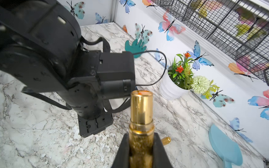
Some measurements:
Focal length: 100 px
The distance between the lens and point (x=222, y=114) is 0.551 metres.
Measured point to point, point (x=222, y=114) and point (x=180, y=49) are 0.400 metres apart.
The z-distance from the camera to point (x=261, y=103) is 0.430 metres.
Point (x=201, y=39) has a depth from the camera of 0.481 metres.
